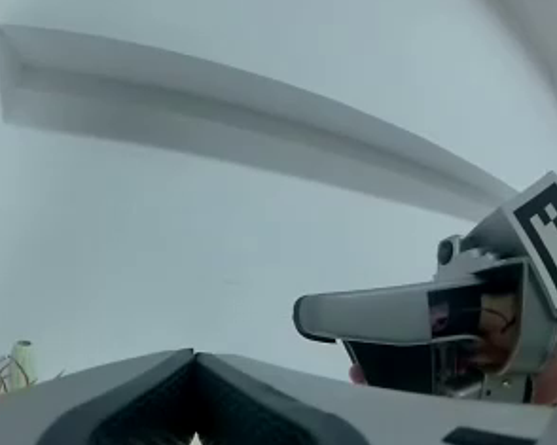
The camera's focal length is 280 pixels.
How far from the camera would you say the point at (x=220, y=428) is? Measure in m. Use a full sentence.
In this image, the depth of the point at (x=220, y=428) is roughly 0.087 meters.
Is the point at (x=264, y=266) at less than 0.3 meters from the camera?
no
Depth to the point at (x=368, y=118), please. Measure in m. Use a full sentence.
From the viewpoint of this photo, the point at (x=368, y=118) is 0.713 meters away.
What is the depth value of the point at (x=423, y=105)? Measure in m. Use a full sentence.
The point at (x=423, y=105) is at a depth of 0.815 meters.
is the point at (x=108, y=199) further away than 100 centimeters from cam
no
